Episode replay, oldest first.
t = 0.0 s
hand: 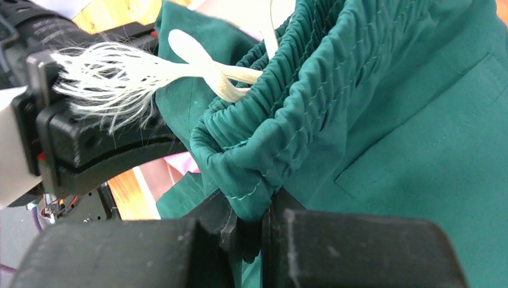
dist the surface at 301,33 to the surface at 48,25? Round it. 13 centimeters
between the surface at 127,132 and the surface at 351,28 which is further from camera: the surface at 127,132
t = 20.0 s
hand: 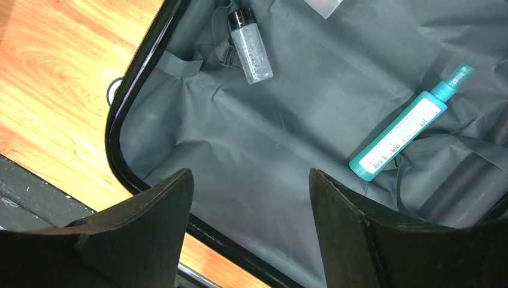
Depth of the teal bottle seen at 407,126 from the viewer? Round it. 32 centimeters
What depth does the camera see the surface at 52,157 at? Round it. 42 centimeters
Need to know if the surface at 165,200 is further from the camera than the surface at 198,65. no
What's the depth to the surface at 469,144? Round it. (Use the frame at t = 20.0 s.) 29 centimeters
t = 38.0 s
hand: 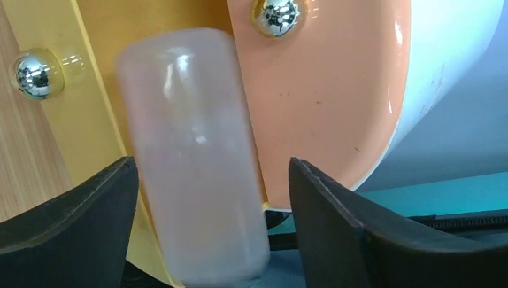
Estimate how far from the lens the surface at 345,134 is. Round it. 17 centimeters
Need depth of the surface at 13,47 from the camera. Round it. 26 centimeters
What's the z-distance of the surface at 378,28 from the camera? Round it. 15 centimeters
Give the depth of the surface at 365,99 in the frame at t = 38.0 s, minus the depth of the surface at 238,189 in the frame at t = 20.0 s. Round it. -20 centimeters
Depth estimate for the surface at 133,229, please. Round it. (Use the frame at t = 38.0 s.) 18 centimeters
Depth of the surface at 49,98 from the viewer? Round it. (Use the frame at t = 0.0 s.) 10 centimeters
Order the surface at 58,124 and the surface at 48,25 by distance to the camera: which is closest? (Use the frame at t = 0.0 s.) the surface at 58,124
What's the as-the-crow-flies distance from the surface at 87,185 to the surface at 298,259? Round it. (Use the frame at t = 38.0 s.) 28 centimeters
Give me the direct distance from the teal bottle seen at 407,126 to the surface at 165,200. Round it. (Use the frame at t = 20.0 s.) 32 centimeters
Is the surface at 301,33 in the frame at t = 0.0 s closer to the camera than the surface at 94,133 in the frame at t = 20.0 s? yes
